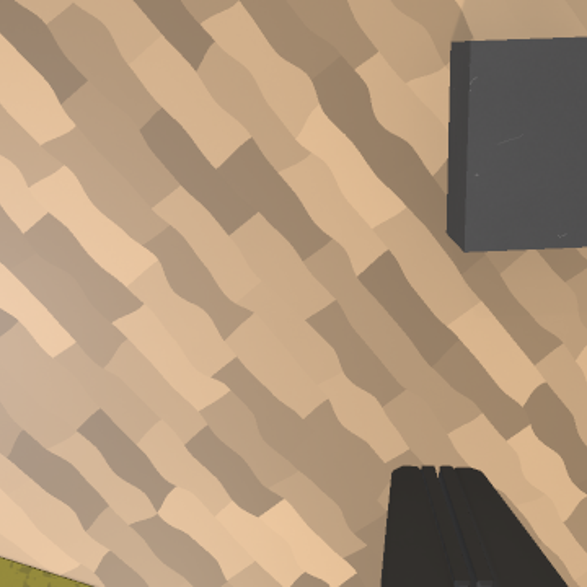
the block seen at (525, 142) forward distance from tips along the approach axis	6.6 cm
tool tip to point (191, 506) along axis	8.1 cm
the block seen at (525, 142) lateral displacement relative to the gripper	Right 3.0 cm
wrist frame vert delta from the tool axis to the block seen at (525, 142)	Up 4.7 cm
